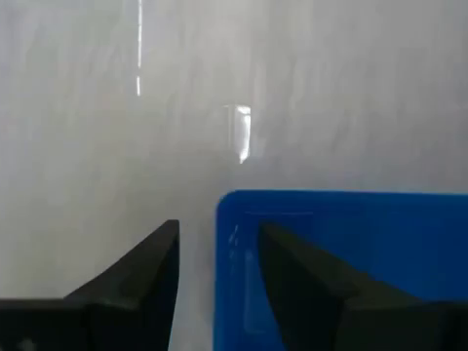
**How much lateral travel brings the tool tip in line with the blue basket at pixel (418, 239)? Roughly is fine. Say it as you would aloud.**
twelve centimetres to the right

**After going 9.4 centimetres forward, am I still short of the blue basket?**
no

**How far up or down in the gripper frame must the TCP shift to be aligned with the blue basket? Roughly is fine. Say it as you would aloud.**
four centimetres down

